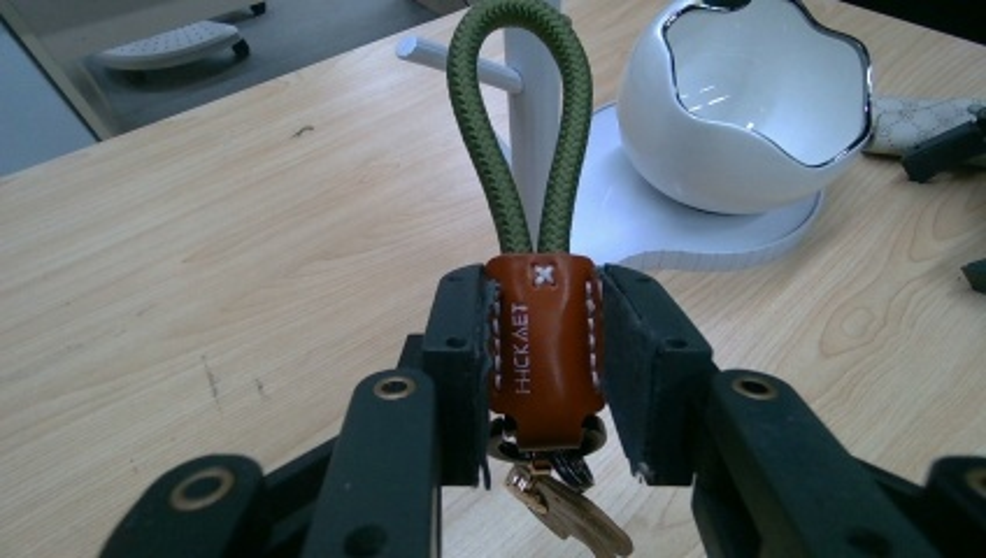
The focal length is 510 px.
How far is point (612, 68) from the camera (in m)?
0.440
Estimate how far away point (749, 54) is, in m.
0.314
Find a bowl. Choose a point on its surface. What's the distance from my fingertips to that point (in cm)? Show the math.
Where the fingertips would meet: pixel (536, 312), depth: about 11.4 cm
Bowl: pixel (745, 98), depth: about 32.5 cm
Forward = object depth - fingertip depth = 32.5 - 11.4 = 21.1 cm
Right of the fingertips: about 15.3 cm
Down from the fingertips: about -12.4 cm
Straight-line distance = sqrt(forward^2 + right^2 + down^2) = sqrt(21.1^2 + 15.3^2 + (-12.4)^2) = 28.9 cm
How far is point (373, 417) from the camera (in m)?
0.066
